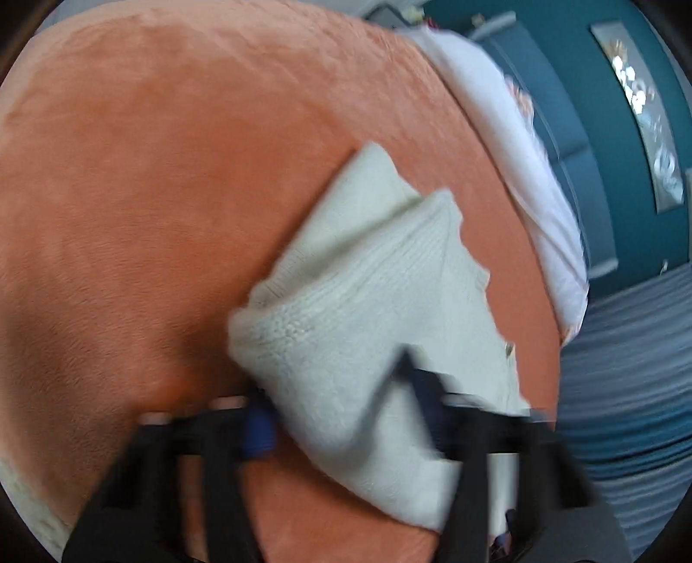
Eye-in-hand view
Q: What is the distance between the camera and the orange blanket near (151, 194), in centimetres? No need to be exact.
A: 9 cm
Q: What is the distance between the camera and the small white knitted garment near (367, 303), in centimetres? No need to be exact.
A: 12 cm
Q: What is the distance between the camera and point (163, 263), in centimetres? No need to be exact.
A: 10 cm
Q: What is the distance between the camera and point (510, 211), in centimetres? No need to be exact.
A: 67 cm
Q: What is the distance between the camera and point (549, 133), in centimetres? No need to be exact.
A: 104 cm
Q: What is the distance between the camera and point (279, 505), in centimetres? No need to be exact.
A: 10 cm
